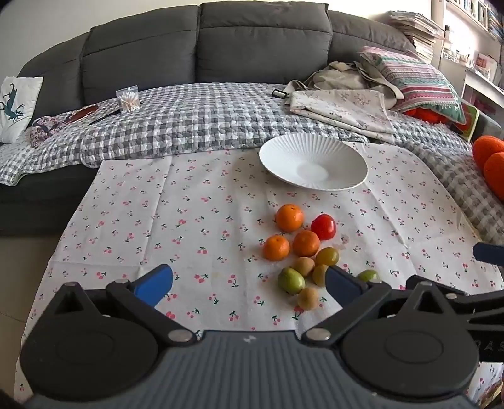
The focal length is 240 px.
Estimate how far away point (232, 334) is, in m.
0.061
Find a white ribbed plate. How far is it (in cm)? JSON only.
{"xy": [317, 162], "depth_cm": 48.4}
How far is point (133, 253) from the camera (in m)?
0.318
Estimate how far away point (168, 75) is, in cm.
84.4
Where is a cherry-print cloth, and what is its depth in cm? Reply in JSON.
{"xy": [198, 213], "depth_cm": 38.4}
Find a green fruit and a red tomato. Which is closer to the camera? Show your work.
Green fruit: pixel (291, 282), depth: about 26.4 cm
Red tomato: pixel (323, 226), depth: about 32.8 cm
Comparison: 26.4 < 32.8
Closer to the camera: green fruit
